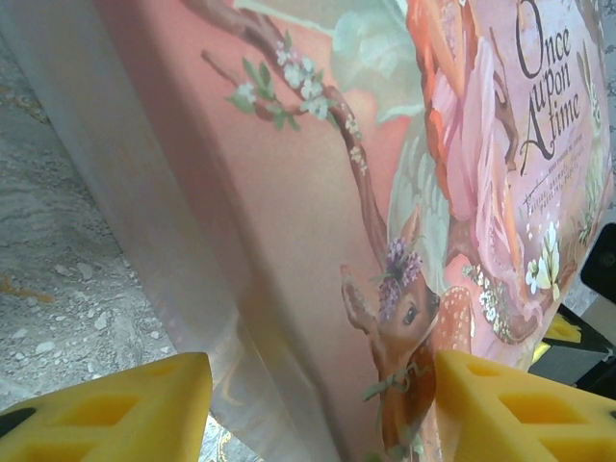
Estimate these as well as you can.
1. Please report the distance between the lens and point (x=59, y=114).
About 9.9 centimeters.
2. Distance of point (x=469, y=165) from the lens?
About 9.8 centimeters.
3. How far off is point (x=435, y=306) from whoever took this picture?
About 8.9 centimeters.
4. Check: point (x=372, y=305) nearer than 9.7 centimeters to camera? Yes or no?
Yes.
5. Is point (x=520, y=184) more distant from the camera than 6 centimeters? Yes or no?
Yes.
